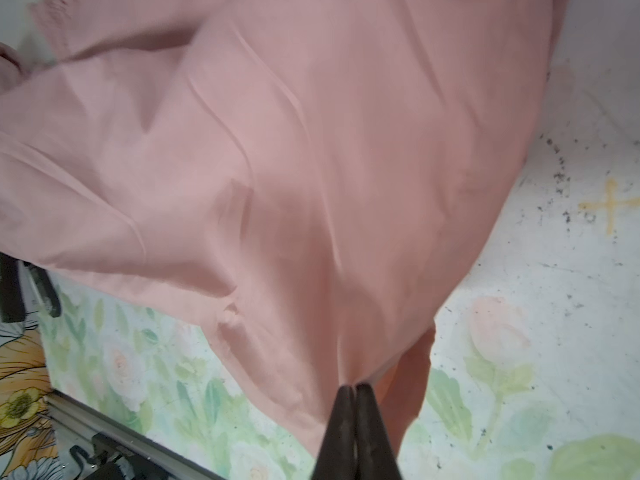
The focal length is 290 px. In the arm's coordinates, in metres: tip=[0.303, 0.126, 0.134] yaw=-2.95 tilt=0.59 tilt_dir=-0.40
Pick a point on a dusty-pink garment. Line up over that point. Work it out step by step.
Dusty-pink garment: at (260, 161)
Where the gripper would land: (436, 289)
Gap right in the picture ≈ -0.099 m
Gap up in the picture ≈ 0.079 m
Picture right, in the arm's axes = (cos(yaw), sin(yaw)) = (cos(-2.95), sin(-2.95)) = (-0.982, -0.190)
Picture up, in the arm's axes = (-sin(yaw), cos(yaw)) = (0.190, -0.982)
Move = gap right * picture right + gap up * picture up = -0.099 * (-0.982, -0.190) + 0.079 * (0.190, -0.982) = (0.112, -0.059) m
Goal = tip + move = (0.303, 0.126) + (0.112, -0.059) = (0.415, 0.067) m
Distance to move = sqrt(0.112^2 + (-0.059)^2) = 0.127 m
Lined up before moving (within 0.02 m)? 0.127 >= 0.02, so no
